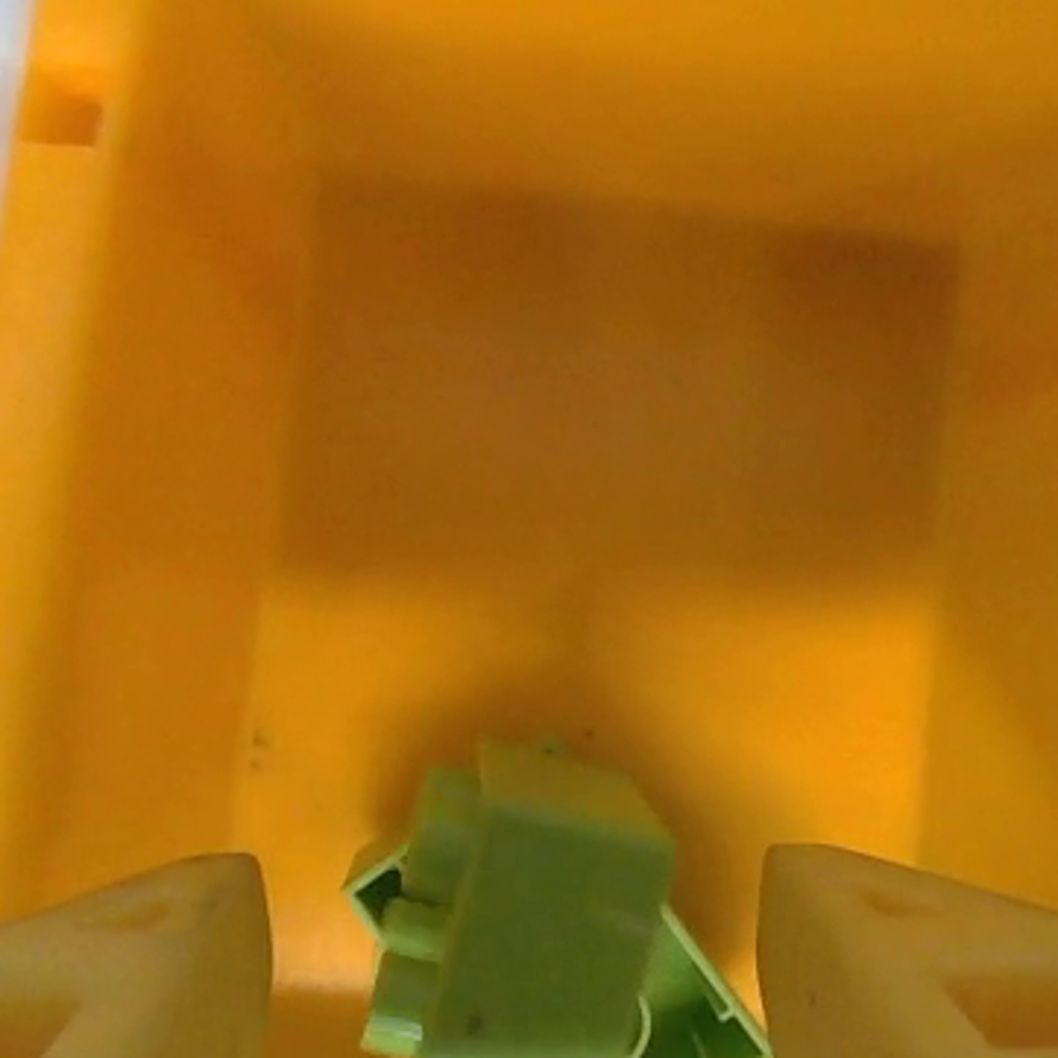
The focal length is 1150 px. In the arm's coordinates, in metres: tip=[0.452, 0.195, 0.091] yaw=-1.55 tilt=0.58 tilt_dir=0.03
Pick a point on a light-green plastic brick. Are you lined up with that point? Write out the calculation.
Light-green plastic brick: at (552, 986)
Where the gripper would land: (514, 870)
Gap right in the picture ≈ 0.003 m
Gap up in the picture ≈ -0.010 m
Picture right, in the arm's axes = (cos(yaw), sin(yaw)) = (cos(-1.55), sin(-1.55)) = (0.021, -1.000)
Picture up, in the arm's axes = (-sin(yaw), cos(yaw)) = (1.000, 0.021)
Move = gap right × picture right + gap up × picture up = 0.003 × (0.021, -1.000) + (-0.010) × (1.000, 0.021) = (-0.010, -0.003) m
Target = tip + move = (0.452, 0.195) + (-0.010, -0.003) = (0.442, 0.192) m
Length of the move = √((-0.010)² + (-0.003)²) = 0.010 m
Lined up (within 0.02 m)? 0.010 < 0.02, so yes
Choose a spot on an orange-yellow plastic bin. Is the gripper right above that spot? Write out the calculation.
Orange-yellow plastic bin: at (581, 30)
Where the gripper would land: (514, 870)
Gap right in the picture ≈ 0.008 m
Gap up in the picture ≈ 0.083 m
Picture right, in the arm's axes = (cos(yaw), sin(yaw)) = (cos(-1.55), sin(-1.55)) = (0.021, -1.000)
Picture up, in the arm's axes = (-sin(yaw), cos(yaw)) = (1.000, 0.021)
Move = gap right × picture right + gap up × picture up = 0.008 × (0.021, -1.000) + 0.083 × (1.000, 0.021) = (0.083, -0.006) m
Target = tip + move = (0.452, 0.195) + (0.083, -0.006) = (0.535, 0.189) m
Length of the move = √(0.083² + (-0.006)²) = 0.083 m
Lined up (within 0.02 m)? 0.083 ≥ 0.02, so no
